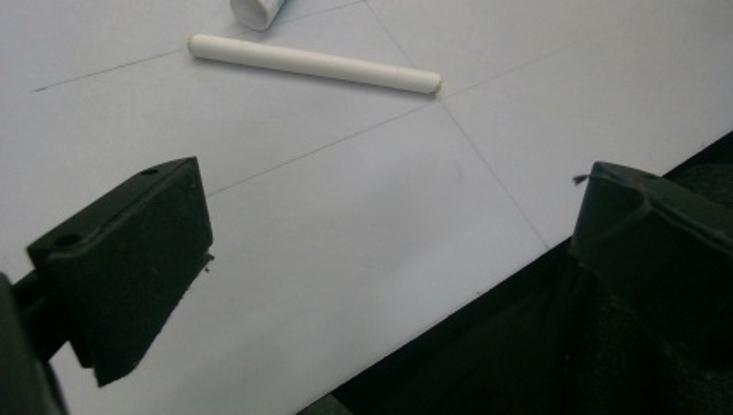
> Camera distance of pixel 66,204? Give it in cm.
17.0 cm
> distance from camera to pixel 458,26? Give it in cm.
25.8 cm
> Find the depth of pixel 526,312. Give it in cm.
23.7 cm
